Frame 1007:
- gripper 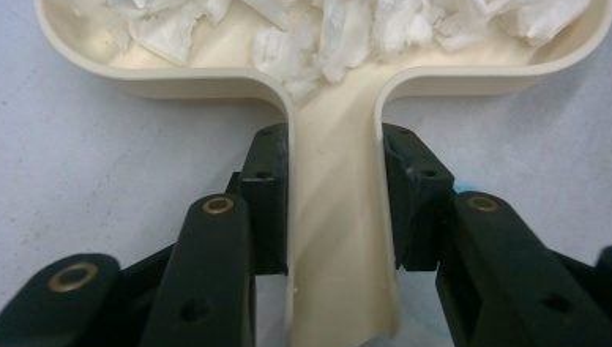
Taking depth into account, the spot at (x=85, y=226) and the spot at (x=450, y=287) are 11cm apart.
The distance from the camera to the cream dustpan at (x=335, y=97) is 10cm.
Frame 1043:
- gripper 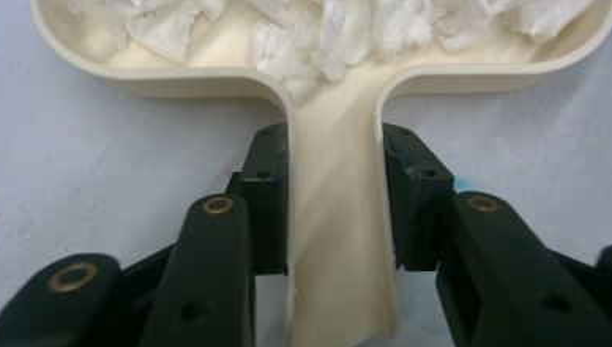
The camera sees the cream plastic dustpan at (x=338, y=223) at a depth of 10cm.
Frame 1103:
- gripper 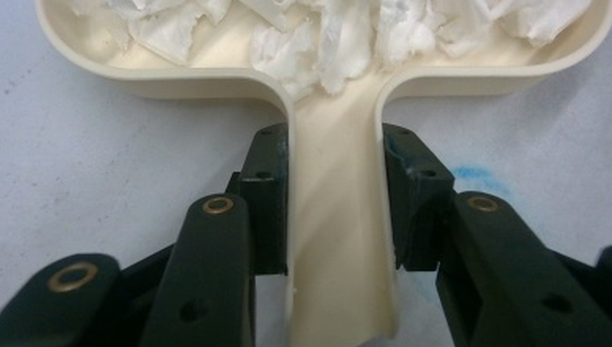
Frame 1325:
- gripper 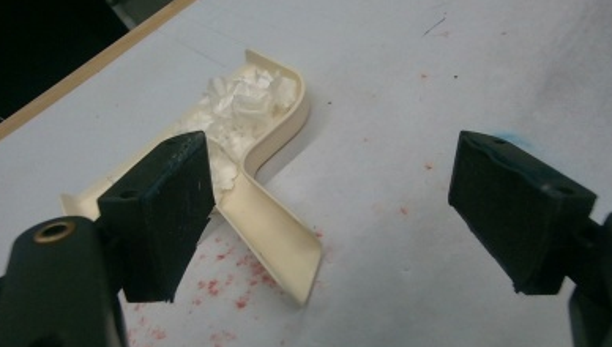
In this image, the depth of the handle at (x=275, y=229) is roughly 19cm.
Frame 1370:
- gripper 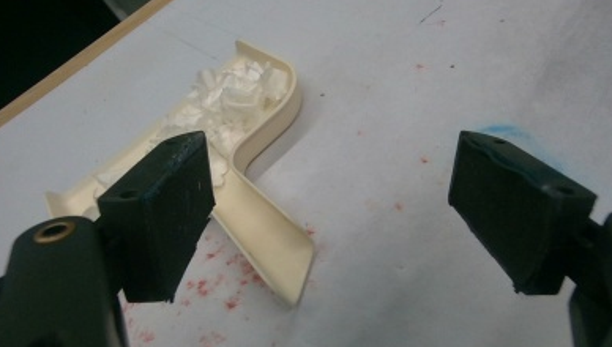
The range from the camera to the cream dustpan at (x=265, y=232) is 18cm.
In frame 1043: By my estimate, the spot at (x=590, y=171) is 11cm from the camera.
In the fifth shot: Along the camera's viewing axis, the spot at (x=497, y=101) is 18cm out.
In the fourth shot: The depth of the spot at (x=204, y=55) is 32cm.
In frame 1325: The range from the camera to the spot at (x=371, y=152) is 20cm.
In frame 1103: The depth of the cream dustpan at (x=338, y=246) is 9cm.
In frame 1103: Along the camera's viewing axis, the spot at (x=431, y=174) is 7cm out.
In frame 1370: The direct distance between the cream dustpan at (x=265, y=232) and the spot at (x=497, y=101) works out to 14cm.
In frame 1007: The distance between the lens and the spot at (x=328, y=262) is 9cm.
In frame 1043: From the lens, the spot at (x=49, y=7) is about 9cm away.
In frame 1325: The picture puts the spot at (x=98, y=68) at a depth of 42cm.
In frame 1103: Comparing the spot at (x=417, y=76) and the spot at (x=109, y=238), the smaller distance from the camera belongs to the spot at (x=417, y=76).
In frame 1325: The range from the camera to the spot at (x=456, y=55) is 22cm.
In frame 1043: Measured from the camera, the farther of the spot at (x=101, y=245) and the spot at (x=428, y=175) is the spot at (x=101, y=245).
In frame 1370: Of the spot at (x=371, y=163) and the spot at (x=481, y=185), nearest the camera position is the spot at (x=481, y=185).
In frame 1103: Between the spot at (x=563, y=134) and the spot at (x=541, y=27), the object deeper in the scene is the spot at (x=563, y=134).
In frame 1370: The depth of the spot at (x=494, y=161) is 9cm.
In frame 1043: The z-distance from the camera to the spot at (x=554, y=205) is 11cm.
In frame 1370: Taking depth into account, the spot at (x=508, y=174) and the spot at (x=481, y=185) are 1cm apart.
